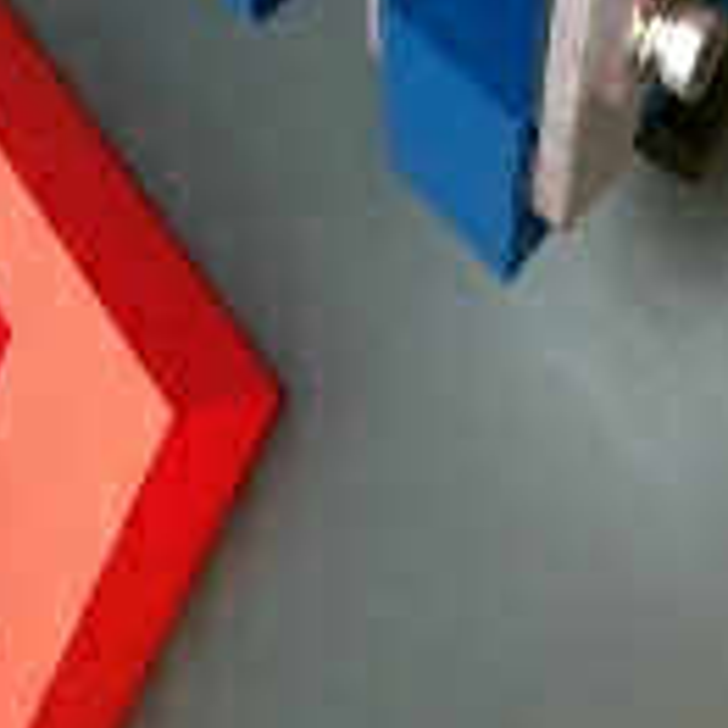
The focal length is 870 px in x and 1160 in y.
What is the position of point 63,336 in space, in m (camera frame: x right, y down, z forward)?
(-0.089, -0.007, 0.268)

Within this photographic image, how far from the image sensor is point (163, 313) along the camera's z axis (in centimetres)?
27.6

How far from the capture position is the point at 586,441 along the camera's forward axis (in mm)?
238

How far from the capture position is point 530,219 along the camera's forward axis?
0.498 ft

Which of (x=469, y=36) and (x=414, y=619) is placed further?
(x=414, y=619)

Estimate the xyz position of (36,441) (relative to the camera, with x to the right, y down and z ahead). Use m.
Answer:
(-0.099, 0.017, 0.276)

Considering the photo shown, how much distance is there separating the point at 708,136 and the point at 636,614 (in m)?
0.097

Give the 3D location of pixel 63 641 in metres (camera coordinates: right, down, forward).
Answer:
(-0.089, 0.062, 0.273)

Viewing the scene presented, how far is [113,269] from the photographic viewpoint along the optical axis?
0.905 ft

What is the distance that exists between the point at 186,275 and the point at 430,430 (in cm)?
9.6

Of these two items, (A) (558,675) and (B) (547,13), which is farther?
(A) (558,675)

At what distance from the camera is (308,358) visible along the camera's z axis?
286mm

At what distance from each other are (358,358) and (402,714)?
83 mm

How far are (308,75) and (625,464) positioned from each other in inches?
5.37

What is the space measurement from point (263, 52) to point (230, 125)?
0.022 metres

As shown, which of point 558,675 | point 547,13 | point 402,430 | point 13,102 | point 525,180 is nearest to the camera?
point 547,13

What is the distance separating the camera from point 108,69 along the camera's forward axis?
13.01 inches

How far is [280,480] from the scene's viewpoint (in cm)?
29.4

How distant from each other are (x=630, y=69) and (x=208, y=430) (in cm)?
17.5

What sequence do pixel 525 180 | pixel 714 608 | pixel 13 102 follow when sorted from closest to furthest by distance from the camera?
pixel 525 180 < pixel 714 608 < pixel 13 102

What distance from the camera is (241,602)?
12.01 inches

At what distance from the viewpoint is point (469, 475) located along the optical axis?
258 mm

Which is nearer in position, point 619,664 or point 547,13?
point 547,13
